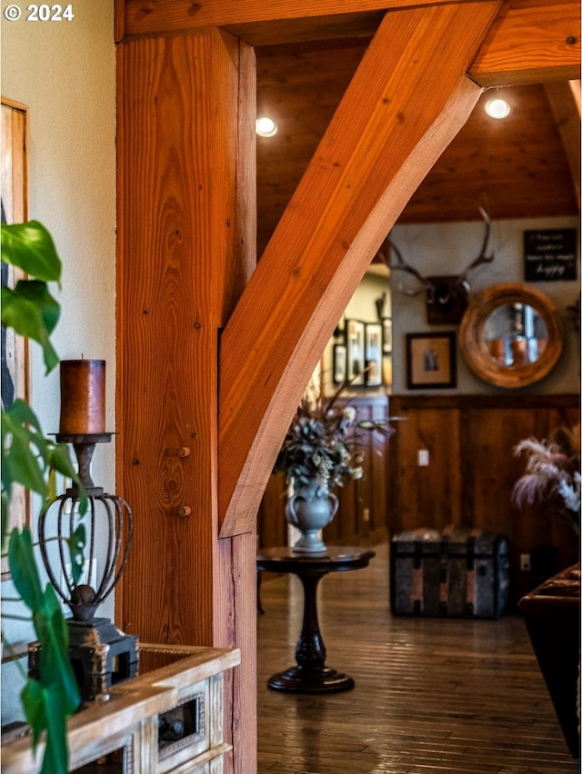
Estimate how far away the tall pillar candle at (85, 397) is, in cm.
242.6
